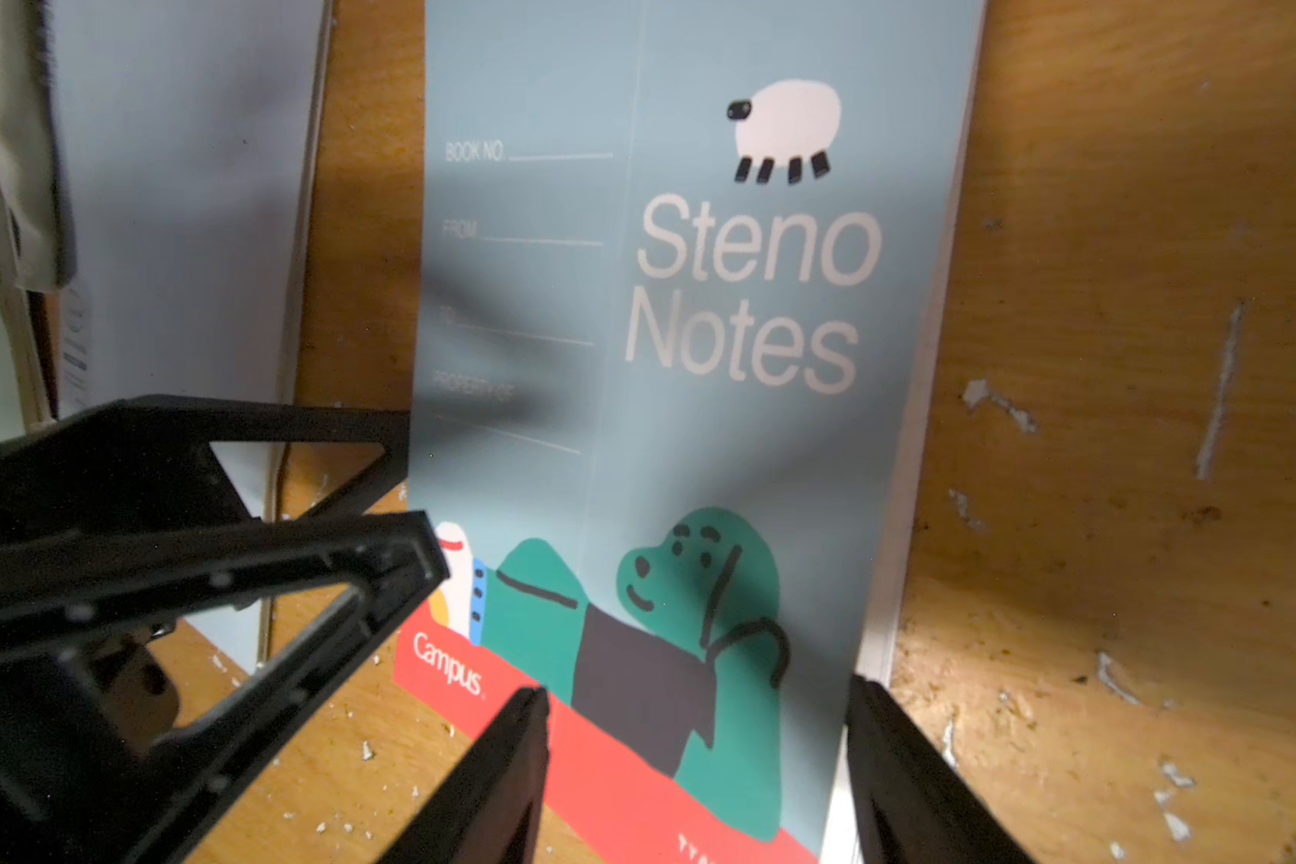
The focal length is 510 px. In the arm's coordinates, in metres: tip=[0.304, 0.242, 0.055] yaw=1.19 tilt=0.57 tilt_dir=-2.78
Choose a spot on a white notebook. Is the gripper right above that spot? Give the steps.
White notebook: at (188, 57)
Where the gripper would land: (742, 628)
Offset right in the image: about -0.231 m
Offset up in the image: about 0.178 m
Image right, in the arm's axes = (cos(yaw), sin(yaw)) = (cos(1.19), sin(1.19)) = (0.372, 0.928)
Image up, in the arm's axes = (-sin(yaw), cos(yaw)) = (-0.928, 0.372)
Move = offset right * image right + offset up * image up = -0.231 * (0.372, 0.928) + 0.178 * (-0.928, 0.372) = (-0.251, -0.148) m
Target = tip + move = (0.304, 0.242) + (-0.251, -0.148) = (0.053, 0.094) m
Distance to move = sqrt((-0.251)^2 + (-0.148)^2) = 0.291 m
Lined up (within 0.02 m)? 0.291 >= 0.02, so no
